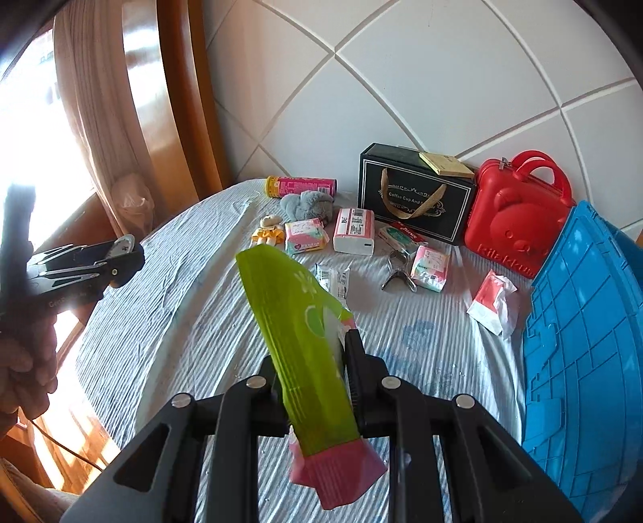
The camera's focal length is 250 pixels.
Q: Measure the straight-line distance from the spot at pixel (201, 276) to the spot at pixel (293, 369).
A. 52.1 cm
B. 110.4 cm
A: A
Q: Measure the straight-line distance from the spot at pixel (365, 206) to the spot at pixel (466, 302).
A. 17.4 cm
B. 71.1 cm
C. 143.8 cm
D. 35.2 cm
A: D
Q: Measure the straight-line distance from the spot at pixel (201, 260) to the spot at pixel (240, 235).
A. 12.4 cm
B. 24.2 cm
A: A
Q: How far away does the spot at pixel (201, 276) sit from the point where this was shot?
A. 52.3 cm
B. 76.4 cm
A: A
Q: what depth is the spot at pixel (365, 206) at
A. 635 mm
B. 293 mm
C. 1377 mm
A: A
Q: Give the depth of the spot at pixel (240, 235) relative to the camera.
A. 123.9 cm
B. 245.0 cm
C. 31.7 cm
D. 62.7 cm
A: D
